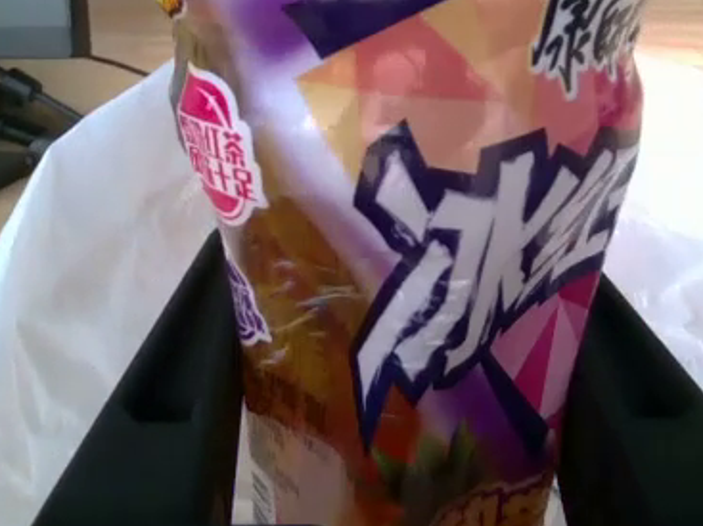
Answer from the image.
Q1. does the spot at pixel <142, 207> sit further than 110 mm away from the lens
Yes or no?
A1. yes

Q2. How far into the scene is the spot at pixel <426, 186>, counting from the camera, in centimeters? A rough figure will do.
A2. ~6 cm

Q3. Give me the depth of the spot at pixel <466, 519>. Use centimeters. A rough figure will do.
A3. ~9 cm

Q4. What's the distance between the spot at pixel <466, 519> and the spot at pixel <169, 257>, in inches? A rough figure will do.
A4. ~5 in

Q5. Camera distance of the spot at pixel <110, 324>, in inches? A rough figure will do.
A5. ~6 in

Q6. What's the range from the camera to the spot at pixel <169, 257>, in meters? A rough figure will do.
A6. ~0.18 m

